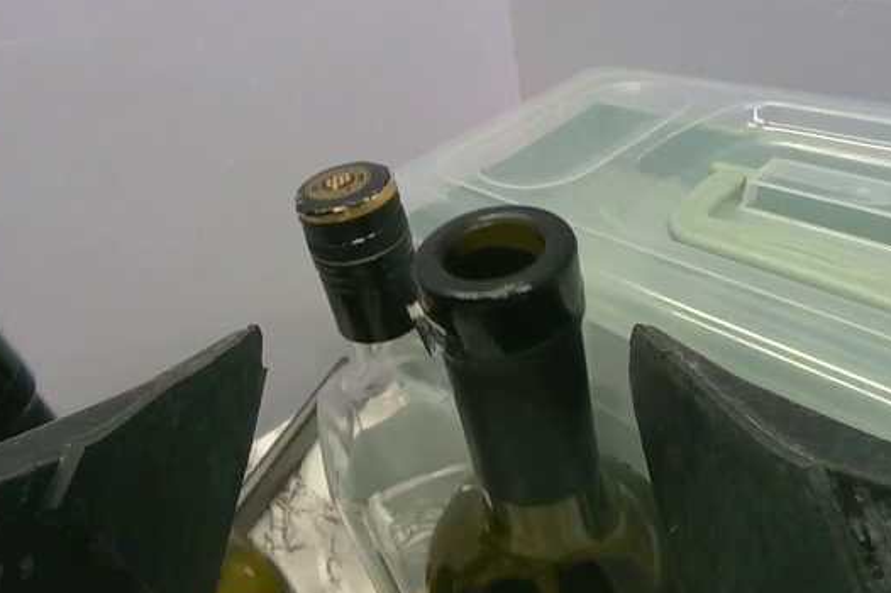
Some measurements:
Operator: The wine bottle at column 544, row 571 — depth?
Robot: 14.7 cm
Operator: Is the black cap at column 349, row 207 at a distance of less than 6 cm from the tips of the gripper fingers? (Y/N)
Robot: Y
Operator: is the wine bottle at column 544, row 571 left of the jaws
(Y/N)
Robot: N
